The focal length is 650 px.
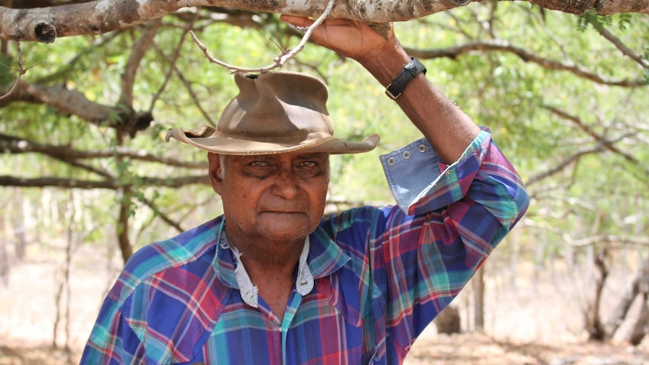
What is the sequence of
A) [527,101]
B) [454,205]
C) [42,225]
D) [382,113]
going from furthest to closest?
1. [42,225]
2. [382,113]
3. [527,101]
4. [454,205]

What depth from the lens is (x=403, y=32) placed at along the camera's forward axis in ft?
25.3

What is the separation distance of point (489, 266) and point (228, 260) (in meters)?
16.3

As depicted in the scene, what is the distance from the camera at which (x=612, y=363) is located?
243 inches

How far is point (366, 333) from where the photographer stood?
218cm

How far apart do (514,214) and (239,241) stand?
91cm

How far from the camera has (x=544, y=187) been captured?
6680mm

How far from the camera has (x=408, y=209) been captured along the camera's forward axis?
2.07 meters

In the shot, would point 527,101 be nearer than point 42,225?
Yes

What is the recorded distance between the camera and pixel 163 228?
8852 millimetres

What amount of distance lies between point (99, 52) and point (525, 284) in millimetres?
16815

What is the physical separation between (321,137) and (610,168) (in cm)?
659

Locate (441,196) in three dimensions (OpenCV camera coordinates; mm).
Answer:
(368, 43, 2033)

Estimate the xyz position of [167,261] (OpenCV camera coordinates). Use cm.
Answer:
(-51, 26, 212)

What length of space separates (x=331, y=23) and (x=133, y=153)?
101 inches

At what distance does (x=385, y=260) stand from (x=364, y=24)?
0.81 m

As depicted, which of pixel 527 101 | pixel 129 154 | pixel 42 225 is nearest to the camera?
pixel 129 154

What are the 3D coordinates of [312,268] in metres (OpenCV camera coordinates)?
(-0.04, 0.29, 2.20)

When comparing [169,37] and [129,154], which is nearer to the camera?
[129,154]

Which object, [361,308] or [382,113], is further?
[382,113]

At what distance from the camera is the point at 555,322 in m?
10.8

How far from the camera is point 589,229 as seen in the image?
9.85 meters

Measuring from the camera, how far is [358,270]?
226cm
